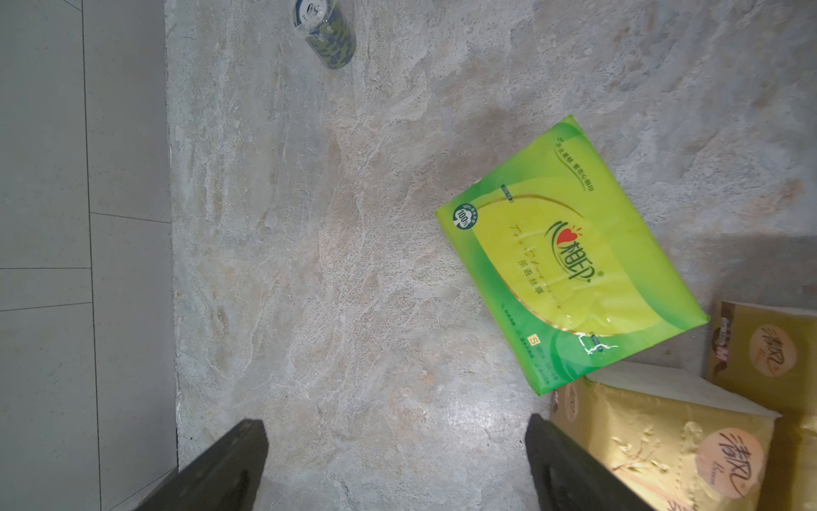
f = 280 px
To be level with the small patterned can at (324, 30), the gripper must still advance 22.6 centimeters.
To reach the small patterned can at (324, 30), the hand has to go left.
